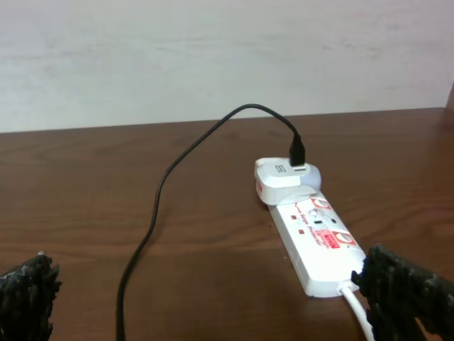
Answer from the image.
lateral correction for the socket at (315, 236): right
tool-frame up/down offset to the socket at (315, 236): 0.115 meters down
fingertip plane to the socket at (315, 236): 0.177 meters
